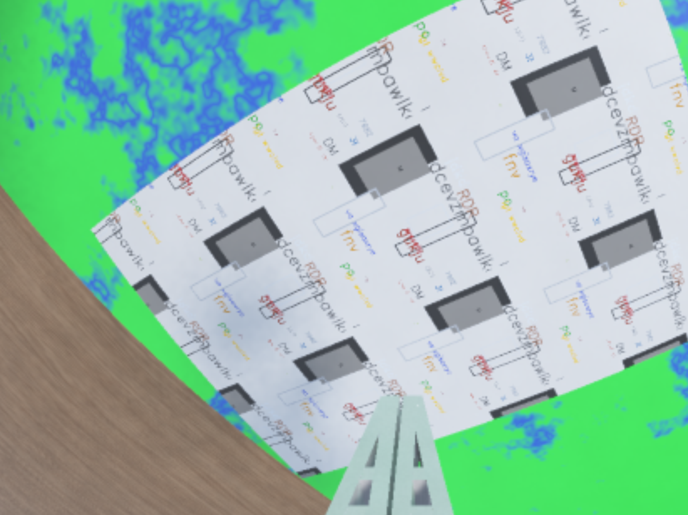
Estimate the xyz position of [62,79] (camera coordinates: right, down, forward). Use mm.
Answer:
(-147, -88, 225)

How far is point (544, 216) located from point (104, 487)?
6.851ft

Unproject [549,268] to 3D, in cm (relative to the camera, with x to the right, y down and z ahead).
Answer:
(9.7, 0.5, 22.8)

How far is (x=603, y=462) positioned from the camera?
0.285 m

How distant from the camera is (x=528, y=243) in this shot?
224 millimetres

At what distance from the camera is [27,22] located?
0.214 metres

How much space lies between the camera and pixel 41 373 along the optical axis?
149.4 cm

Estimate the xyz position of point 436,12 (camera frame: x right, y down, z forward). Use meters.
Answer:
(0.033, -0.098, 0.185)

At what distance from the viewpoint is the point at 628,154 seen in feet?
0.641

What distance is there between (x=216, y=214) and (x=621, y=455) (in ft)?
0.936

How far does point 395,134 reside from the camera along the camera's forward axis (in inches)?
8.34

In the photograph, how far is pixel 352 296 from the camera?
0.253 m

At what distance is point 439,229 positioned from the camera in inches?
9.00

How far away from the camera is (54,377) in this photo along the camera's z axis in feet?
4.872
